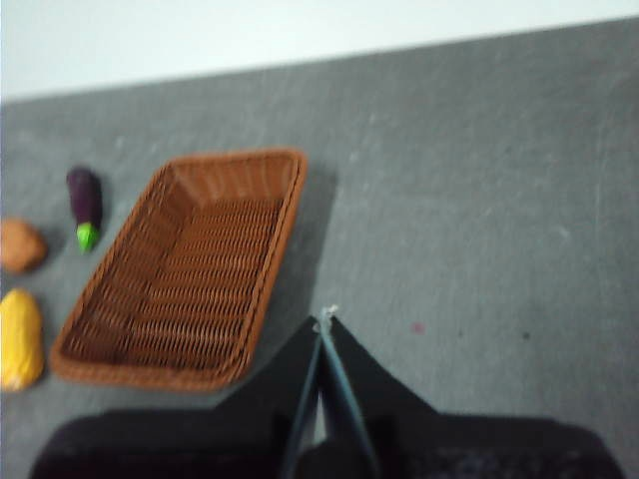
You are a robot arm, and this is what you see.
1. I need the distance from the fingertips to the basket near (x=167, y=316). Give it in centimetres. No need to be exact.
The Euclidean distance from the gripper fingertips to the basket near (x=167, y=316) is 39 cm.
